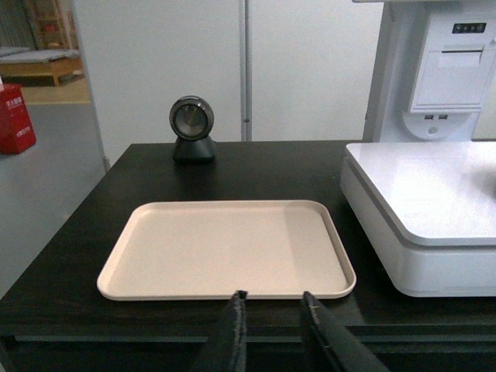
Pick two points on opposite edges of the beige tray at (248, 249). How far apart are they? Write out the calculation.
True size ≈ 30.0 cm
Edges: (112, 251), (343, 248)
Size in pixels = √((343 - 112)² + (251 - 248)²) = 231 px
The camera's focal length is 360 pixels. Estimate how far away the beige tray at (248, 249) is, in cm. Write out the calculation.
Distance = focal length × true size / size in pixels = 360 × 30.0 / 231 = 46.8 cm
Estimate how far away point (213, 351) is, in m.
0.073
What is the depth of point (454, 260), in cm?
35.0
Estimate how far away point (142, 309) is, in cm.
39.0
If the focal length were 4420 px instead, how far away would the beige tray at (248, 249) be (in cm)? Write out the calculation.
Distance = focal length × true size / size in pixels = 4420 × 30.0 / 231 = 574.0 cm
